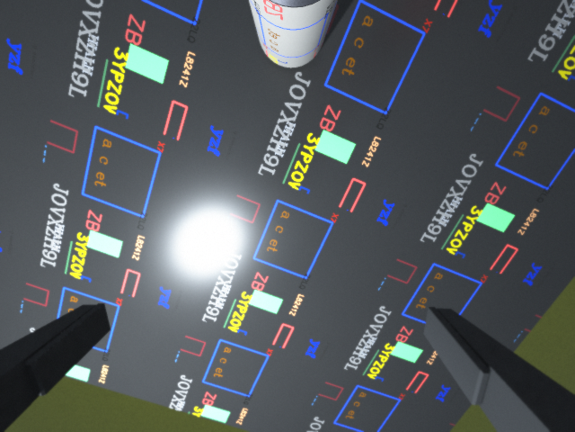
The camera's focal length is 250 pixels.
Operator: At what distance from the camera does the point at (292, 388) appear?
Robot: about 36.9 cm
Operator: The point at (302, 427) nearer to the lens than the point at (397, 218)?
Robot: no
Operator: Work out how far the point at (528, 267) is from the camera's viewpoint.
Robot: about 31.7 cm
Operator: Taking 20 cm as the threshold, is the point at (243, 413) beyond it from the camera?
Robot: yes
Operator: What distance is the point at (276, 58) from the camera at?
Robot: about 23.4 cm
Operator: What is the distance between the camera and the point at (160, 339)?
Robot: about 34.5 cm
